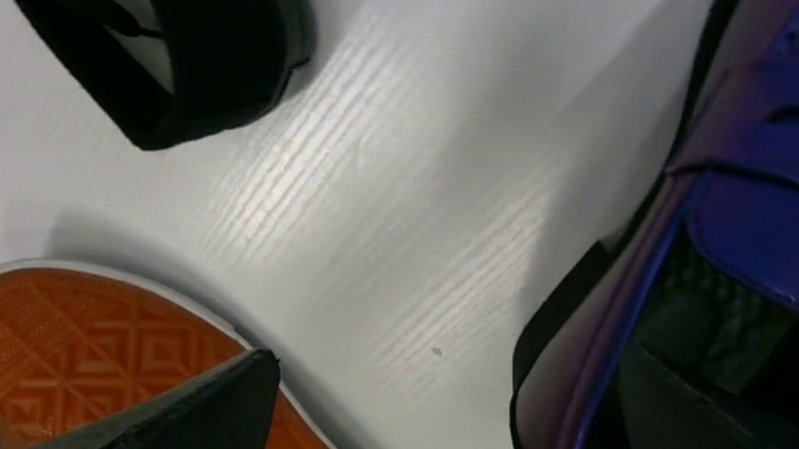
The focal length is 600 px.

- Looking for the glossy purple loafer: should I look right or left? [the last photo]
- right
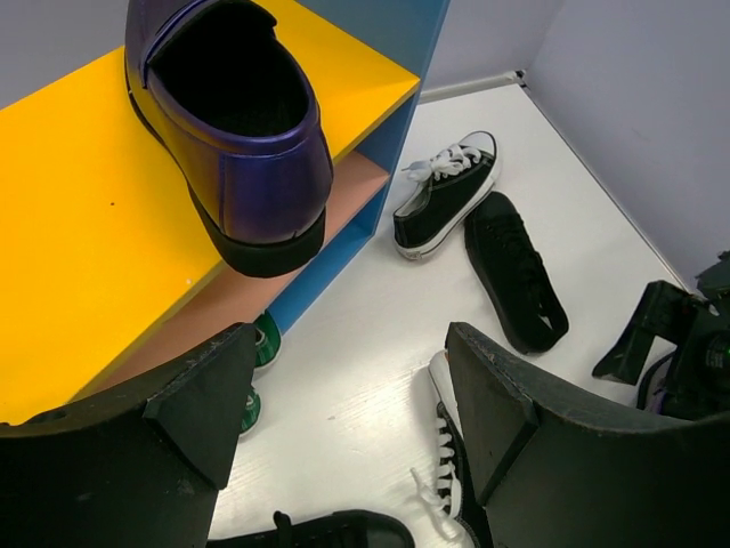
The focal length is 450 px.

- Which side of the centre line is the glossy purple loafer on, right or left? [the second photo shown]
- left
